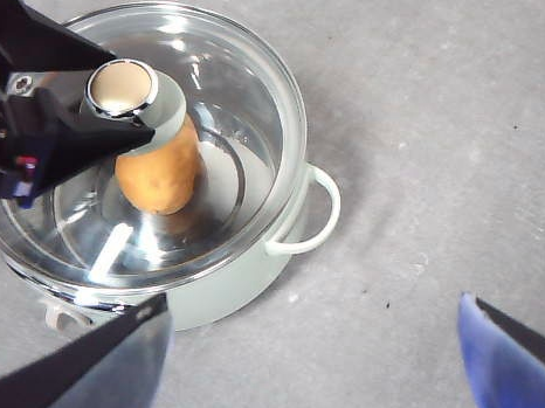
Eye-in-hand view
Report the depth value at the spot at [436, 166]. In cm, please. No need to be exact. Answer in a sentence.
=> The camera is 52 cm from the spot at [436, 166].
Find which of the spot at [305, 66] and the potato near [159, 175] lies farther from the camera. Tell me briefly.
=> Looks like the spot at [305, 66].
need distance the potato near [159, 175] to the spot at [335, 312]
In cm, please. No need to be exact. Answer in a sentence.
=> My estimate is 32 cm.
Checking: how far is the spot at [233, 177] from the spot at [318, 318]? In cm, please. No need to be exact. Tell me briefly.
=> Looks like 15 cm.
Q: distance between the spot at [322, 316] and the spot at [305, 66]? In cm, please. No need to be exact. Tell me briefly.
=> Just about 28 cm.
Distance between the spot at [436, 166] and the spot at [178, 177] please
In cm, please. No need to be exact. Tell me briefly.
=> Somewhere around 26 cm.
